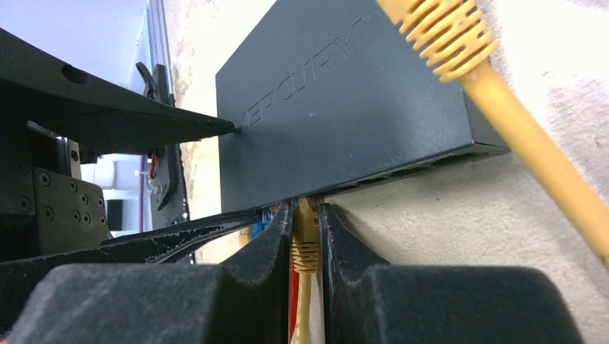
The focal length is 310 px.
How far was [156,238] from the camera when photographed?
129 millimetres

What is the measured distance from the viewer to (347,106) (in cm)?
11.2

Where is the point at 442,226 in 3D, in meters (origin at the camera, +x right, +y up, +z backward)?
(0.046, -0.017, -0.108)

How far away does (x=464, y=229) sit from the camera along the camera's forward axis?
10.2 cm

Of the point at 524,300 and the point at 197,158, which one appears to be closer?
the point at 524,300

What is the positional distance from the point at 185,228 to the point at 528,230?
5.12 inches

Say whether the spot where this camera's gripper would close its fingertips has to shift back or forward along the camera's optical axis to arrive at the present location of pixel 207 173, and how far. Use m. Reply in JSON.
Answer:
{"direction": "forward", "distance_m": 0.143}

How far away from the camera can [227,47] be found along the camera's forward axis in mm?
266

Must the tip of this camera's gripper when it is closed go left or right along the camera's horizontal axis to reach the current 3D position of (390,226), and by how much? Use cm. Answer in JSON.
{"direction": "right", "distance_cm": 3.4}

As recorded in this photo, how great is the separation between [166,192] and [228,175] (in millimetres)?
208

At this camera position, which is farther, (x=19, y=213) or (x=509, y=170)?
(x=19, y=213)

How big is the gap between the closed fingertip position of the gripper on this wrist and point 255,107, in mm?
71

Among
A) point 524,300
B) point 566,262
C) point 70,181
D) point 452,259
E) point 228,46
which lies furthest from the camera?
point 228,46

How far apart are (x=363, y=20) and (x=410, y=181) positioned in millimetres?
61

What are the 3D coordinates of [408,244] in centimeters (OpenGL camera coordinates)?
(3.7, -2.6, -11.9)

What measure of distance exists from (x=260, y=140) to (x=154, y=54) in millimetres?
436

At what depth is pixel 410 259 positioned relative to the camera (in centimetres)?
11.8

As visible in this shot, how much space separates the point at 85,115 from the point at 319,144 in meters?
0.096

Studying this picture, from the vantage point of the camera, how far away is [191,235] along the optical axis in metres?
0.140

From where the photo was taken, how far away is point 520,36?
0.091 meters

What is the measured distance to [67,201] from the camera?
142 mm

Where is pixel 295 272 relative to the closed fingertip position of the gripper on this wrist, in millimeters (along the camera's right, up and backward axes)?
(-5, -20, -1)

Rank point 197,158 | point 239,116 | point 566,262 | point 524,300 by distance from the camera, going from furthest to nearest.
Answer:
point 197,158 > point 239,116 > point 566,262 > point 524,300

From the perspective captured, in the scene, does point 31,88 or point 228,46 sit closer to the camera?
point 31,88

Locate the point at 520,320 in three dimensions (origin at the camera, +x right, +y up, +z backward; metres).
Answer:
(0.021, -0.014, -0.030)

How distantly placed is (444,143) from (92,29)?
692 millimetres

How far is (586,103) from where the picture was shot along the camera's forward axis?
79 mm
